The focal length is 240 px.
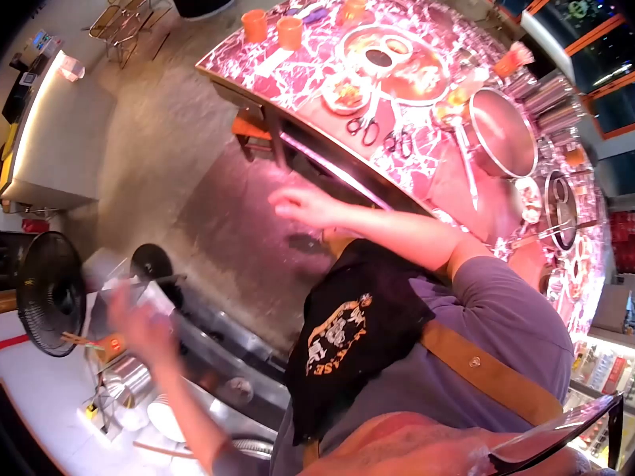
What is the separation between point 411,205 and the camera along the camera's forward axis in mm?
910

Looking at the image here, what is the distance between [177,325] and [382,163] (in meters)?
1.092

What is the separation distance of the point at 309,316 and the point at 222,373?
0.740 meters

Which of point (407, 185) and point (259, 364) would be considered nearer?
point (407, 185)

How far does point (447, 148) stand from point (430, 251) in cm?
49.4

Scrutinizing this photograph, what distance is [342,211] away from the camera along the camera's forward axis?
1.405ft

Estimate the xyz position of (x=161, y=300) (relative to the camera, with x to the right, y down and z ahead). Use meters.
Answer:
(-0.753, 0.295, 0.968)

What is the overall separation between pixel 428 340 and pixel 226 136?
161.7 cm

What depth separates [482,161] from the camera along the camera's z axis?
0.648 meters

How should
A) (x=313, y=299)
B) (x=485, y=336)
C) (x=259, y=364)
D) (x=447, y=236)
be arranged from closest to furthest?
(x=485, y=336) < (x=447, y=236) < (x=313, y=299) < (x=259, y=364)

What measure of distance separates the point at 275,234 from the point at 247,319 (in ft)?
1.815

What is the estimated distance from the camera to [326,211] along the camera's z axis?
42.8 centimetres

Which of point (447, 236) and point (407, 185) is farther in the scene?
point (407, 185)

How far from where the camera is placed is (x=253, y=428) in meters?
0.652

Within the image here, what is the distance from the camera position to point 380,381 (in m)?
0.207

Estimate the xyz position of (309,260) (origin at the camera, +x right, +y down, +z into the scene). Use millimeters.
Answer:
(-49, 132, 1441)

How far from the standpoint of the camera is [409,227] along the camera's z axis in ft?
1.319

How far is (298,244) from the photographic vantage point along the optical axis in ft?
4.727

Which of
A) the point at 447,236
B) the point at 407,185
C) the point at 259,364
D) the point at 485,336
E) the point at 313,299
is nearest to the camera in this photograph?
the point at 485,336

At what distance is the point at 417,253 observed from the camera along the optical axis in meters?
0.399

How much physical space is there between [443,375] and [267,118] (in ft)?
2.953

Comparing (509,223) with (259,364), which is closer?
(509,223)

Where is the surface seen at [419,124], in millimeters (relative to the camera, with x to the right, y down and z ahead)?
(329, -373, 685)
